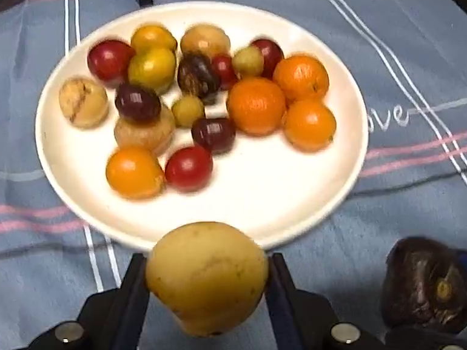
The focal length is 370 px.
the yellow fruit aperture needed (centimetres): 3
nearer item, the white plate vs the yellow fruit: yellow fruit
